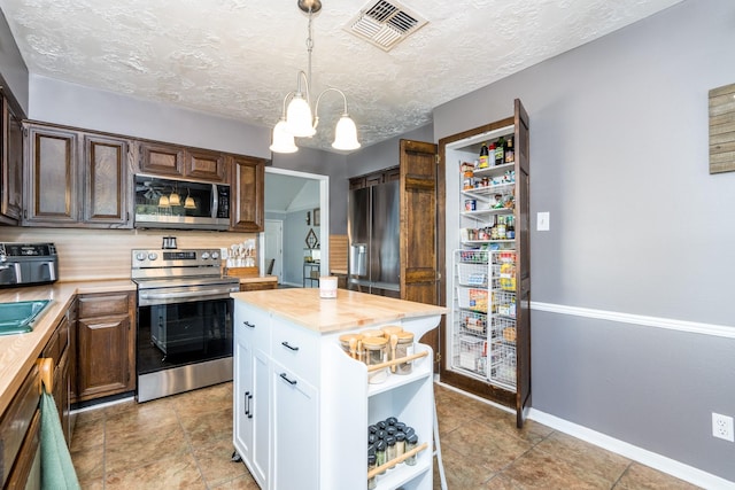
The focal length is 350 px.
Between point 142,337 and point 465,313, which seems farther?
point 465,313

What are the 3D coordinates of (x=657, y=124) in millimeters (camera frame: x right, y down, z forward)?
(1693, -704, 2016)

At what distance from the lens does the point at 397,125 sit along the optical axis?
3943 mm

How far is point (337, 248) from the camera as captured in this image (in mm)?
4941

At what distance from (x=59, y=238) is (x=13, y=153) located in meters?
0.87

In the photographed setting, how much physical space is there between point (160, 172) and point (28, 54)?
1134 mm

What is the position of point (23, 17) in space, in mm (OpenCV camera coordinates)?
(-2031, -1343, 2039)

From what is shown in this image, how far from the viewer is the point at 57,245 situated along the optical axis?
299 centimetres

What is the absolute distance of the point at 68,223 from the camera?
2.82 m

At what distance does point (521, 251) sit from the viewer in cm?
235

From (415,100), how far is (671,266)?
234 centimetres

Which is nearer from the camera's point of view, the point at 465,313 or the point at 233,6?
the point at 233,6

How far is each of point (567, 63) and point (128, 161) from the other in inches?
143

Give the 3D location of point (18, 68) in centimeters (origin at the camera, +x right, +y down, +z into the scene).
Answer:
(-247, -125, 244)

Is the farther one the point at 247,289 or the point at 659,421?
the point at 247,289

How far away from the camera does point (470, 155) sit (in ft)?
11.1

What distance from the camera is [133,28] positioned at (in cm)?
215

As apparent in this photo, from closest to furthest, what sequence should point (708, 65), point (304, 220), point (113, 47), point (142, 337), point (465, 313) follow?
point (708, 65) < point (113, 47) < point (142, 337) < point (465, 313) < point (304, 220)

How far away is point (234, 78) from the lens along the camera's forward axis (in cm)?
278

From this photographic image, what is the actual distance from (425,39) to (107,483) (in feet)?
10.5

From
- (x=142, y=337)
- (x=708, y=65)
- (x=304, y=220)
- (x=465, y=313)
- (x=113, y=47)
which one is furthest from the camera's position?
(x=304, y=220)

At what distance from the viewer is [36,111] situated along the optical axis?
2734mm

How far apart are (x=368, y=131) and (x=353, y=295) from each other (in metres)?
2.61
